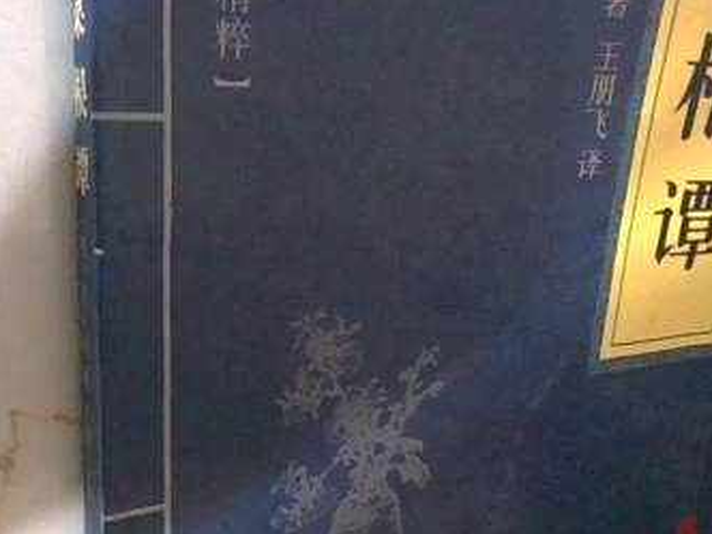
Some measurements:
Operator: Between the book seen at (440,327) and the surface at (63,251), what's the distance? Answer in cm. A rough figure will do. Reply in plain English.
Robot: The distance from the book seen at (440,327) to the surface at (63,251) is 5 cm.
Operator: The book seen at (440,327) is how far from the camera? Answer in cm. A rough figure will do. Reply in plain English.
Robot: The distance from the camera to the book seen at (440,327) is 12 cm.
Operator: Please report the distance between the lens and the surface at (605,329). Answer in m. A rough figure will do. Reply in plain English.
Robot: Relative to the camera, the surface at (605,329) sits at a depth of 0.14 m.
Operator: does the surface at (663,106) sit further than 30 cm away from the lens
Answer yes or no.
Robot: no
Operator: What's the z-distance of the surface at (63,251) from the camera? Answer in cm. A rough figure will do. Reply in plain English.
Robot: Along the camera's viewing axis, the surface at (63,251) is 10 cm out.
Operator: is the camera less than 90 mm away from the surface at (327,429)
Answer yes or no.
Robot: no
